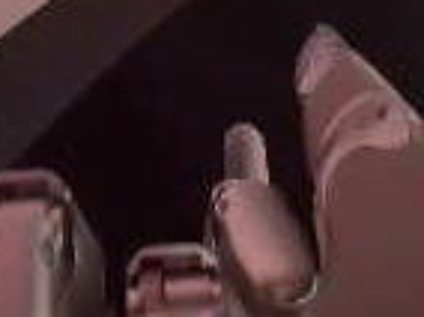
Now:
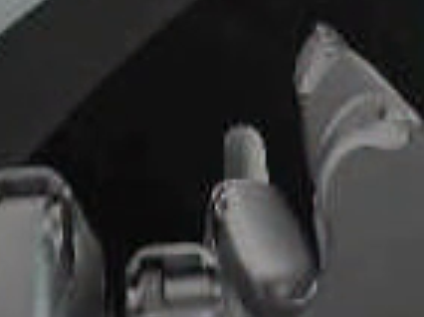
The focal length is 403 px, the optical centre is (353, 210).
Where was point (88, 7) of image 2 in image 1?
[35, 49]
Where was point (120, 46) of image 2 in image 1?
[73, 84]
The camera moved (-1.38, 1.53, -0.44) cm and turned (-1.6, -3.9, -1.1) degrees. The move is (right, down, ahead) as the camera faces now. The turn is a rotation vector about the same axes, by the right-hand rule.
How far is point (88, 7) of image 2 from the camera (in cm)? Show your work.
In image 1: (35, 49)
Lens distortion: too large to triangulate
Estimated depth ~ 22.8 cm
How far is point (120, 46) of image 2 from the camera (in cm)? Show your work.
In image 1: (73, 84)
Lens distortion: too large to triangulate
Estimated depth ~ 30.3 cm
